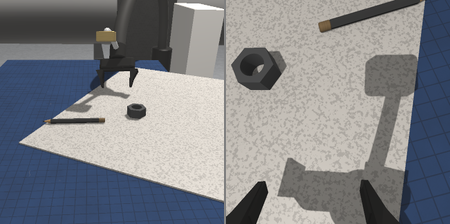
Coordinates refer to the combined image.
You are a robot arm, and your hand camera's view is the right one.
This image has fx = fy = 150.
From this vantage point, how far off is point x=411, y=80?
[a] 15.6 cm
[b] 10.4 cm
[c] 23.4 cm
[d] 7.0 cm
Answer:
a
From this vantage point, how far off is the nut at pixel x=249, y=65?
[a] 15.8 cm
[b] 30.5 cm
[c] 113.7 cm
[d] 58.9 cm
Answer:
a
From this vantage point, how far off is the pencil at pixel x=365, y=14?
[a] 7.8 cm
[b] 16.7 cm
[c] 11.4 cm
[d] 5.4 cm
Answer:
b
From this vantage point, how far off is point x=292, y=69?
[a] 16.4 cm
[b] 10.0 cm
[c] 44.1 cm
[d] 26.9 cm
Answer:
a
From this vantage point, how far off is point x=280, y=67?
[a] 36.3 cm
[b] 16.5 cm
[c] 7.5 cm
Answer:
b
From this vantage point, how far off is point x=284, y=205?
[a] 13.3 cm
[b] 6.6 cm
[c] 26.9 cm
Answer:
a
